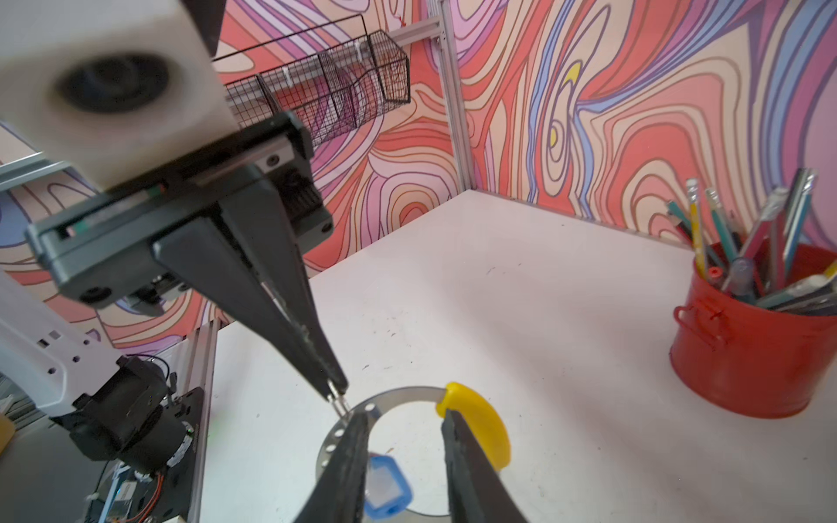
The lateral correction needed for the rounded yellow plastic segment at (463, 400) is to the right.
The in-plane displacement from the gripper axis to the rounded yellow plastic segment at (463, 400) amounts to 30 mm right and 27 mm down.
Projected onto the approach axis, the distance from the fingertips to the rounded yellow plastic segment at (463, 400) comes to 31 mm.
